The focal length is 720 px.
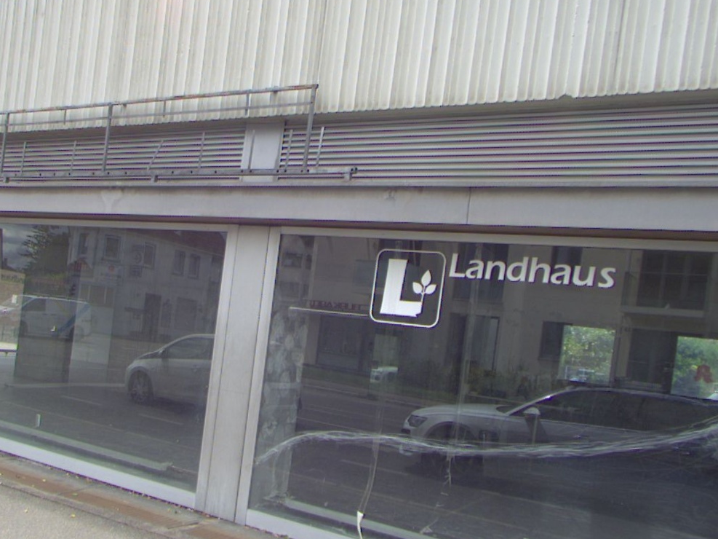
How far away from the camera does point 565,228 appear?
4417 mm

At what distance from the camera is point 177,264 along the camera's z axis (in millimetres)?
12318

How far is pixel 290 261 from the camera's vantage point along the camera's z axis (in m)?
5.76

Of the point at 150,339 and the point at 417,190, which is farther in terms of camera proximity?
the point at 150,339

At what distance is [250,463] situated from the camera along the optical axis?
17.7 feet

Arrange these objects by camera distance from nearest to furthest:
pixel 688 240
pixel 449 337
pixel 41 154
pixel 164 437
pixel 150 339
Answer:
pixel 688 240 → pixel 41 154 → pixel 164 437 → pixel 449 337 → pixel 150 339

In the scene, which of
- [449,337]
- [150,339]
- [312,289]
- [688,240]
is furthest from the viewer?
[150,339]

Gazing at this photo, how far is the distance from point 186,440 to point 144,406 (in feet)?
9.79

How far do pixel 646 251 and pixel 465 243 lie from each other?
41.2 inches

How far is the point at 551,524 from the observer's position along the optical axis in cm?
665

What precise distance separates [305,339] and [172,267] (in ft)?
22.7

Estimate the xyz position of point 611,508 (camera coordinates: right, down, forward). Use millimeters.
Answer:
(2695, 2494, 8049)

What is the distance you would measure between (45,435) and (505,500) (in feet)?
15.6

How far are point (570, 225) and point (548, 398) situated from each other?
249 inches

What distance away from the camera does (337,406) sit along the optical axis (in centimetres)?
1586

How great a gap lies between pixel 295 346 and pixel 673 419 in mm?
10589

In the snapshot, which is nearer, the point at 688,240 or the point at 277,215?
the point at 688,240

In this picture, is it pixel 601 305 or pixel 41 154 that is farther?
pixel 601 305

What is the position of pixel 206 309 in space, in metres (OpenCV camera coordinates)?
(-2.64, 0.65, 12.22)

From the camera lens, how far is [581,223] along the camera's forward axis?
14.4 ft

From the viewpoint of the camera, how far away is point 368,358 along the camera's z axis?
58.7ft

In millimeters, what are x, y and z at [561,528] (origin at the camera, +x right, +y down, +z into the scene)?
(1785, 2227, 6546)

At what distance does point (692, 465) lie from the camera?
13.9 metres
